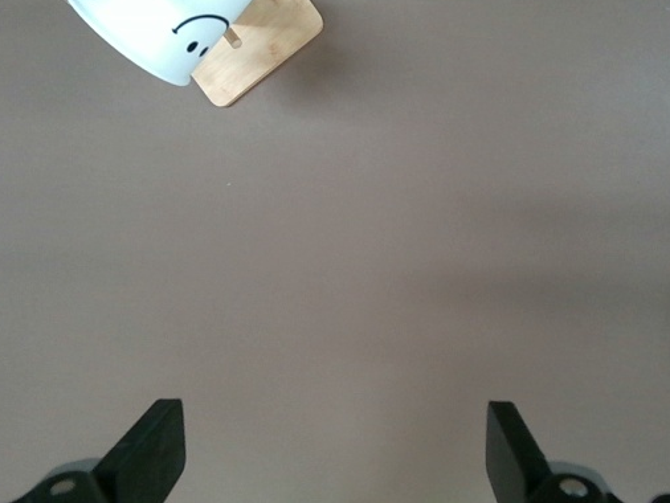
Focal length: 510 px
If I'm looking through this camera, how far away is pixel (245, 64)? 58.9 cm from the camera.
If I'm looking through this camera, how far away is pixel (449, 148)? 58.8 cm from the camera.
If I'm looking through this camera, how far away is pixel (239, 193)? 63.3 cm from the camera.
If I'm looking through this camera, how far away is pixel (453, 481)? 67.9 cm from the camera.
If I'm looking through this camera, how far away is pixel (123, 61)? 61.7 cm from the camera.
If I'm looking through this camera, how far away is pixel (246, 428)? 70.1 cm from the camera.
